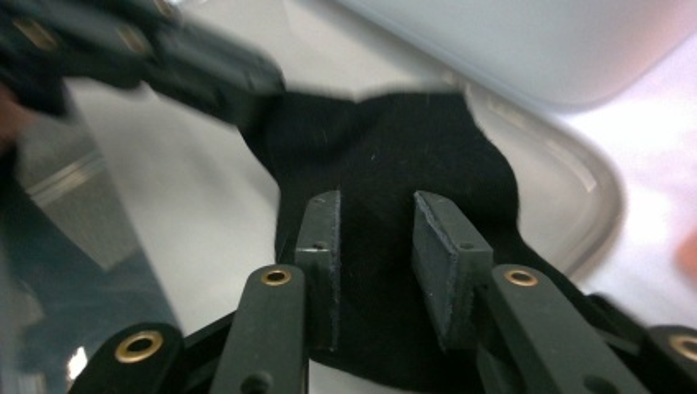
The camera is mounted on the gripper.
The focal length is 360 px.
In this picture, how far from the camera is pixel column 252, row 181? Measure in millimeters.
Roughly 170 millimeters from the viewpoint.
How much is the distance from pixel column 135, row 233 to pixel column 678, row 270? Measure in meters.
They're about 0.214 meters apart.
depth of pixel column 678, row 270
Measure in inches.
Somewhere near 4.8 inches.
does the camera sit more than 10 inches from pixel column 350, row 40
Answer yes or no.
no
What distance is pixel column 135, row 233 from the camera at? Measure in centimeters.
Pixel column 135, row 233 sits about 16.3 centimeters away.
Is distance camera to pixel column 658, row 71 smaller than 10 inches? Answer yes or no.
yes
